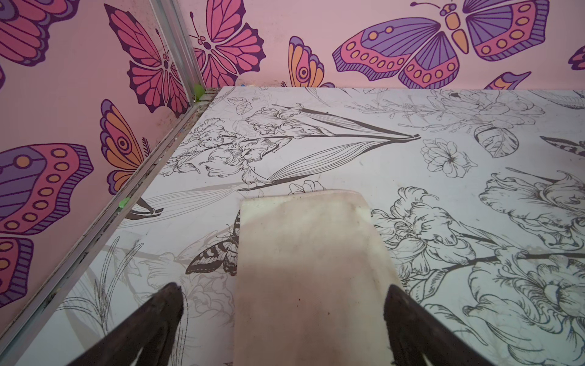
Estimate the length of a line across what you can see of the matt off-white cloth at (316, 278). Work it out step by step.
Real size ≈ 12.6 cm
Endpoints: (236, 278), (398, 278)
Apparent size = 398 - 236 = 162 px
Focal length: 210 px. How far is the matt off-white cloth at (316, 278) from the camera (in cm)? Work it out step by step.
Depth = focal length · real size / apparent size = 210 · 12.6 / 162 = 16.3 cm
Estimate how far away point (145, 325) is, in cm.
7.2
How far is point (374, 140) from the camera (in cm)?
27.6
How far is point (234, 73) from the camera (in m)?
0.429
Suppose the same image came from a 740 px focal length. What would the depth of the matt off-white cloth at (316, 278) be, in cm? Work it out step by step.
Depth = focal length · real size / apparent size = 740 · 12.6 / 162 = 57.6 cm
